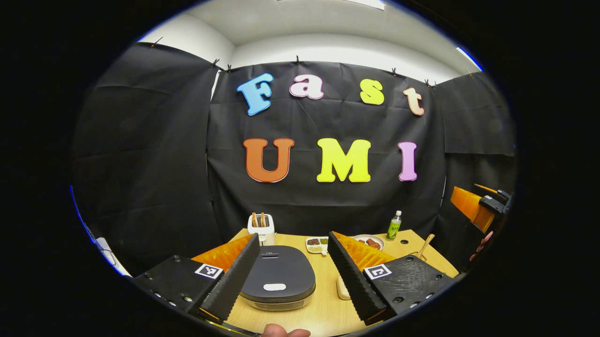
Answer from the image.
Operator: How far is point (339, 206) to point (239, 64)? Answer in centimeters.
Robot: 142.7
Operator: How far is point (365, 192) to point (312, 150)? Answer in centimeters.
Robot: 42.6
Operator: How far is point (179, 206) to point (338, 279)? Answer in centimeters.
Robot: 85.4
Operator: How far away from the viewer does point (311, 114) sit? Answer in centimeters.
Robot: 84.1
